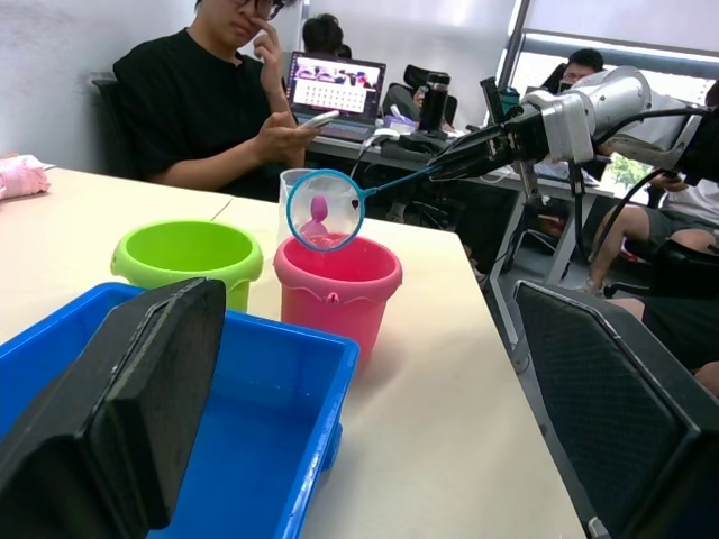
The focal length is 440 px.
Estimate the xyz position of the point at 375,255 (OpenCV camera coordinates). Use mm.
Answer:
(18, -15, 411)

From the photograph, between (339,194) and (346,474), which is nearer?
(346,474)

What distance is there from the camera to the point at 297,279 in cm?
35.8

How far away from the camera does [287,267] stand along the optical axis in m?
0.36

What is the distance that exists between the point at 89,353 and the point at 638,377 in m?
0.08

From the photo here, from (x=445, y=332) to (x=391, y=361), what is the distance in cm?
8.4

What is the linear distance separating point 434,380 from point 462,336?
8.4 cm

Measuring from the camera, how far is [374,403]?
1.230 feet

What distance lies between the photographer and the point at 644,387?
61 mm

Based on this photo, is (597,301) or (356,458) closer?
(597,301)

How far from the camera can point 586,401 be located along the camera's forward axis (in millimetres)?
74

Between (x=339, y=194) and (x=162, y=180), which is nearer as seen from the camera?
(x=339, y=194)

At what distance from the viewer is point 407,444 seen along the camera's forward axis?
13.33 inches

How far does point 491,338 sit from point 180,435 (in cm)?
45.1

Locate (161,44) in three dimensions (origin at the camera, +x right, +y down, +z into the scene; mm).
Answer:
(-431, -505, 968)

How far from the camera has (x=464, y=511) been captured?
0.960 feet

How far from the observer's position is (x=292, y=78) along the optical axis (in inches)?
59.58
